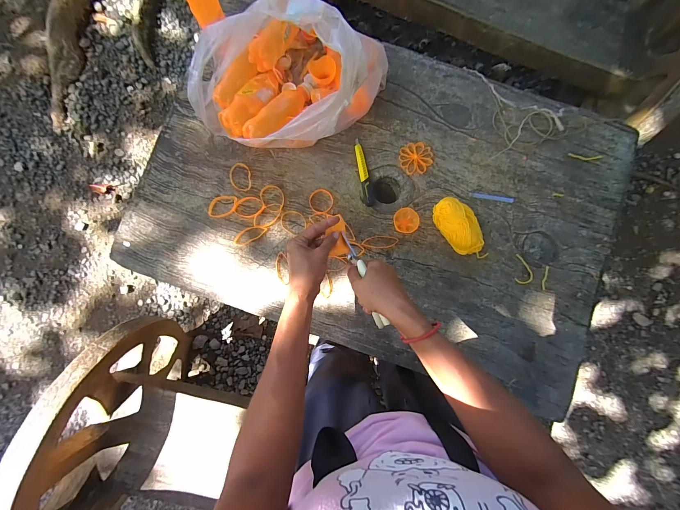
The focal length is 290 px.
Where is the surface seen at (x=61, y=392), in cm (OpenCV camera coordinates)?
(-65.8, 32.5, 68.2)

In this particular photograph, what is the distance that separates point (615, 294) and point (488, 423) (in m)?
1.453

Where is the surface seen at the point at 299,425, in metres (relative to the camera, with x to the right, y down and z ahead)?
(-0.048, 0.202, 0.343)

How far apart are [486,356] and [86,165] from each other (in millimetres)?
1755

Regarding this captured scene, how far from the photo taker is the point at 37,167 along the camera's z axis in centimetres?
133.2

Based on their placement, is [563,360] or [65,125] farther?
[65,125]

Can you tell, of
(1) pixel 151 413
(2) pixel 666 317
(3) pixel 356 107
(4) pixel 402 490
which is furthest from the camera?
(2) pixel 666 317

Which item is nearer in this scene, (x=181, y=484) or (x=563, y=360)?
(x=563, y=360)

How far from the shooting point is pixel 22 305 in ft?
4.249

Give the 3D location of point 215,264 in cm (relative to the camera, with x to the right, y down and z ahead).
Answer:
(-23.9, 1.9, 55.7)

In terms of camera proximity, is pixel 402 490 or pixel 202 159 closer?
pixel 402 490

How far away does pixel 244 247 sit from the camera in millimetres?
563

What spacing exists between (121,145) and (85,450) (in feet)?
3.985

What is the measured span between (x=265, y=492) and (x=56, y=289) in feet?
5.163

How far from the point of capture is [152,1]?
1.311 m

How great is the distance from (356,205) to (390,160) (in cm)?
11.4

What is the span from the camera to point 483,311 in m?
0.557

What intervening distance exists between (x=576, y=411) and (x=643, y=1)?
4.971 feet

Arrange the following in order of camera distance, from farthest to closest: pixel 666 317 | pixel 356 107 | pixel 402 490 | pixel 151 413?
pixel 666 317 > pixel 151 413 > pixel 356 107 > pixel 402 490

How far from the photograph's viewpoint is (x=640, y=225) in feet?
4.231

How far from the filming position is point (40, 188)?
1.326 m

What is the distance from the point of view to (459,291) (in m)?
0.560

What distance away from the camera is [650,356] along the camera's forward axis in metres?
1.272
